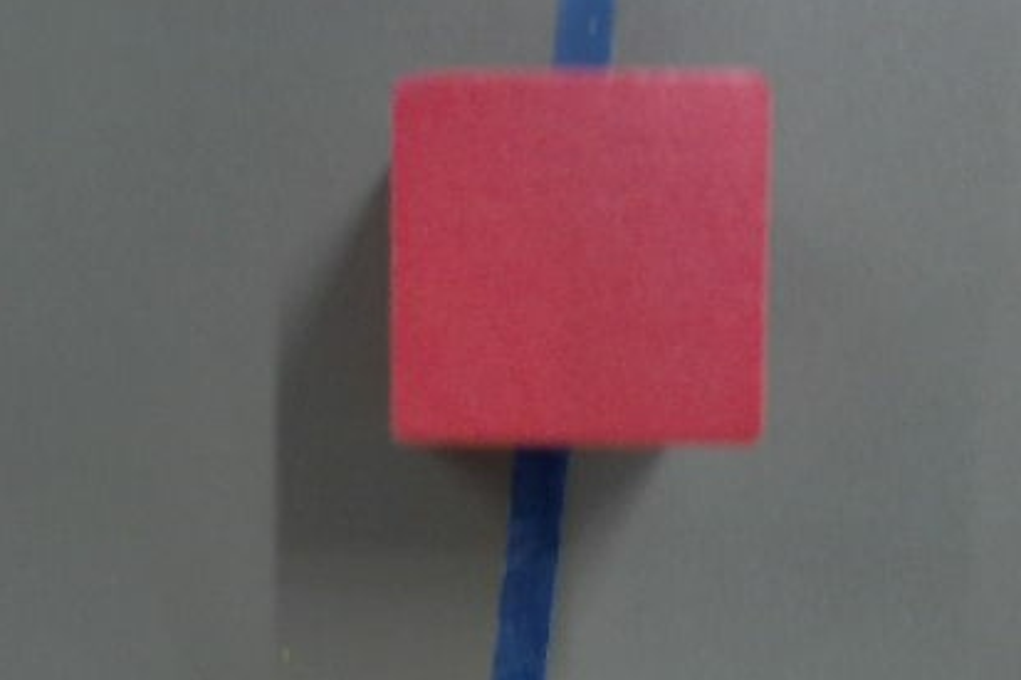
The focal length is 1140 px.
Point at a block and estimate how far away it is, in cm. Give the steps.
Position in the image: (577, 208)
Opposite edges: (580, 72), (580, 446)
Span in pixels = 446 - 72 = 374 px
True span ≈ 4.6 cm
Depth = focal length * true span / span in pixels = 1140 * 4.6 / 374 = 14.0 cm
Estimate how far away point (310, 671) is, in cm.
20.6
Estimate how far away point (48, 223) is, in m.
0.203
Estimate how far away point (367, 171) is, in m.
0.200
